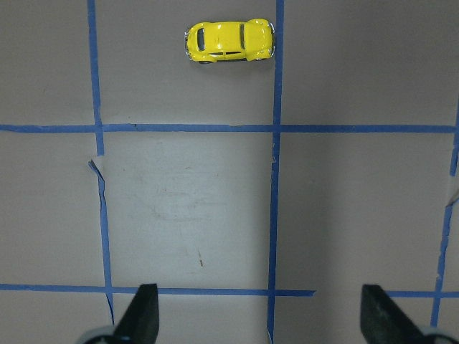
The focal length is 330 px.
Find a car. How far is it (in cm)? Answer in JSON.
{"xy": [224, 41], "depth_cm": 40.0}
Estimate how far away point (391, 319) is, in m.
0.117
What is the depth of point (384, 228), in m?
0.440
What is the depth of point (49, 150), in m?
0.442
